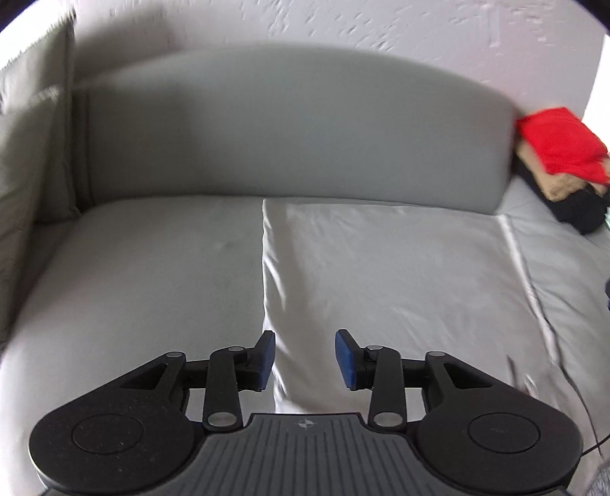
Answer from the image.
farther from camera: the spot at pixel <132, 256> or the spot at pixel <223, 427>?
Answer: spot at pixel <132, 256>
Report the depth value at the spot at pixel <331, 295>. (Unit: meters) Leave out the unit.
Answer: 0.313
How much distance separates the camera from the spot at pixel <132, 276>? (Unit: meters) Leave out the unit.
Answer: 0.308
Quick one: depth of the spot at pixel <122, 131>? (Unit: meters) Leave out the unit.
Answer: 0.405
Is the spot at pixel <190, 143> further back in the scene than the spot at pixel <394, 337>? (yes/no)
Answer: yes
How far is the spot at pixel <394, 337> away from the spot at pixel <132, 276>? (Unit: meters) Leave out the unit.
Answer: 0.316
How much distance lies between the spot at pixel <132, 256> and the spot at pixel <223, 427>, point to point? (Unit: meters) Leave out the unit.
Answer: 0.352
